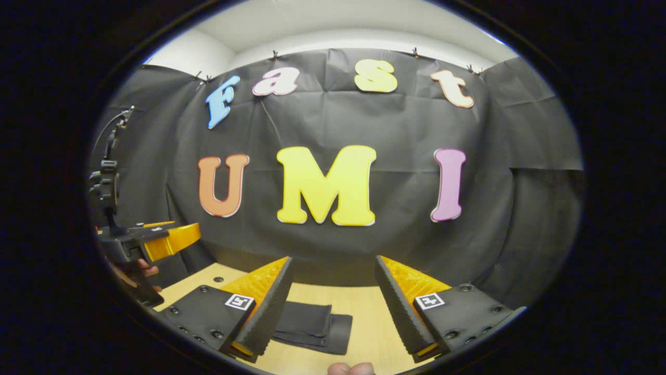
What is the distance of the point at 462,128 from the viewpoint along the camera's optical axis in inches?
20.59

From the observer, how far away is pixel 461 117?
52.4 cm

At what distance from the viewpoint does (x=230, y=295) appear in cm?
6.4

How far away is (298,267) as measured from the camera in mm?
600

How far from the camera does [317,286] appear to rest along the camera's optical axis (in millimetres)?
639

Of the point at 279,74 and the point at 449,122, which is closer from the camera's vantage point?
the point at 449,122

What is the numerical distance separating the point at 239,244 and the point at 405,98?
3.270ft

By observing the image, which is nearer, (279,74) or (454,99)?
(454,99)

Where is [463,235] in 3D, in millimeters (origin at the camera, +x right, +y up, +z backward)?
(562, -217, -547)

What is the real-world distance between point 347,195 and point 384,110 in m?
0.403

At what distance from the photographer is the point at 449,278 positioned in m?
0.560

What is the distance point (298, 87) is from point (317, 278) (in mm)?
950

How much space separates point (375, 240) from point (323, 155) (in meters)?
0.382

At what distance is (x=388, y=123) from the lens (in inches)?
22.13

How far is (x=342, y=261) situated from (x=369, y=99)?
2.367 feet

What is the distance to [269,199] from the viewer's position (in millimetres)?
599

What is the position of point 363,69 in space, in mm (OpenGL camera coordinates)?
(136, 657, -582)

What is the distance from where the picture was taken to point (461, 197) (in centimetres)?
53.4

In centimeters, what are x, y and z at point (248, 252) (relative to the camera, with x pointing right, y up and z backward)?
(-37.1, -29.6, -61.4)

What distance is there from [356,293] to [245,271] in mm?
526
